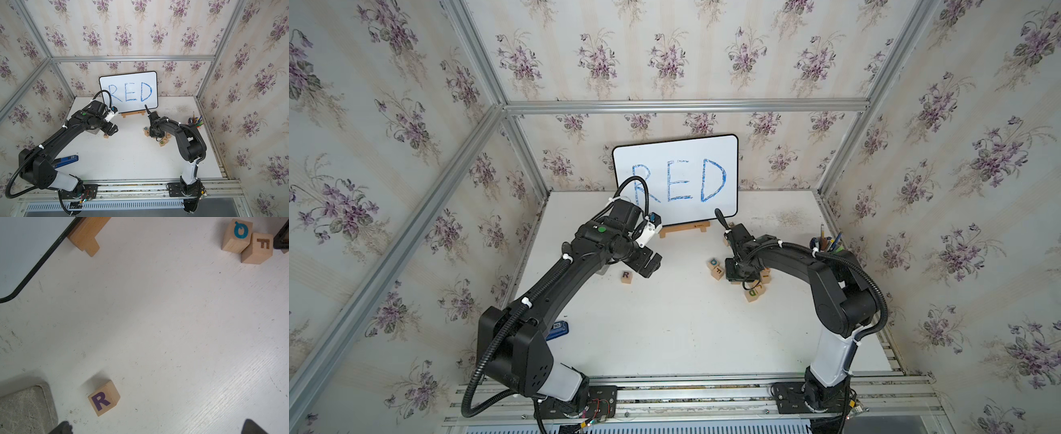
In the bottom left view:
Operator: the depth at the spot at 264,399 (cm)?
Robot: Roughly 24.4 cm.
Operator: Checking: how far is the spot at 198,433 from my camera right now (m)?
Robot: Roughly 0.247 m.
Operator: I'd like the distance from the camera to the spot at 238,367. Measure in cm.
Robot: Roughly 25.0 cm.
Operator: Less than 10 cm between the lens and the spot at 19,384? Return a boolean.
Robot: False
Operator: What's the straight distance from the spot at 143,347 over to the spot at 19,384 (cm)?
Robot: Roughly 19.3 cm.
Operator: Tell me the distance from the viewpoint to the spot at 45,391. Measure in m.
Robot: Roughly 0.254 m.
